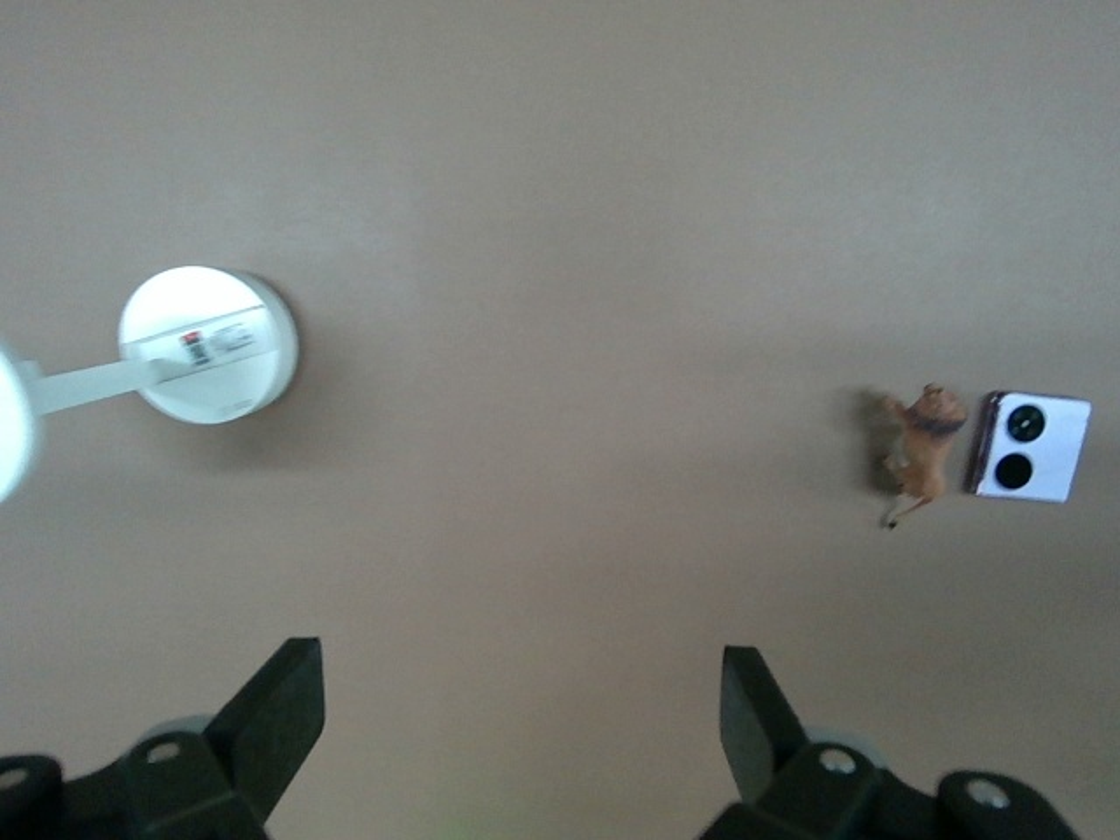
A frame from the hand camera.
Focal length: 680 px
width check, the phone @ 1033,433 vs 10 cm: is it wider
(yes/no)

no

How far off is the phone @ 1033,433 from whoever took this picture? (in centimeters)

54.1 cm

